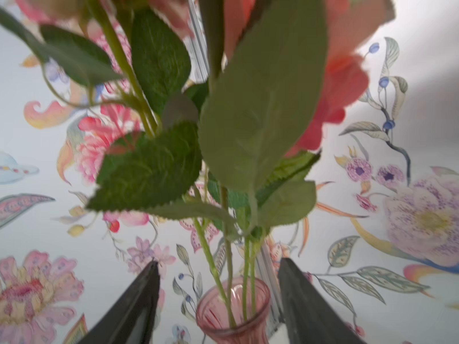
| the blue bud near (374, 47) left-right offset from the jaws | Right: 8.7 inches |
| the bloom near (16, 313) left-right offset from the jaws | Left: 12.3 inches |
| the vase near (248, 332) left-right offset from the jaws | Right: 1.2 inches |
| the blue bud near (374, 47) forward distance from tips along the tool axis | 10.0 inches |
| Image vertical correction to aim the gripper at the vase near (248, 332) | Down |
